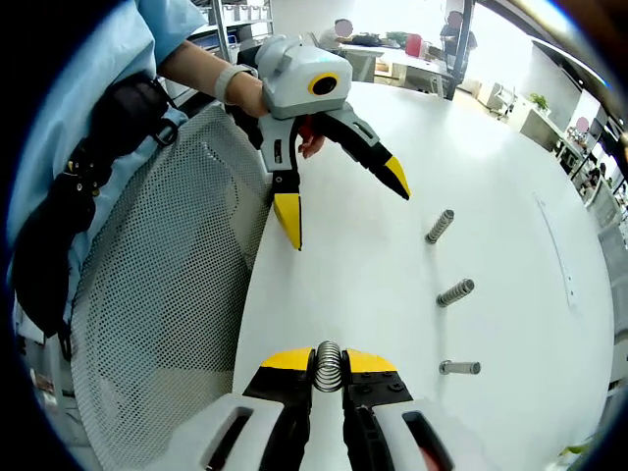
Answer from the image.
Looking through the camera, point (202, 155) is about twenty centimetres away.
Between point (475, 275) and point (355, 179), the one closer to the camera is point (475, 275).
In the real scene, point (355, 179) and point (314, 319) are separated by twenty-one centimetres, point to point.
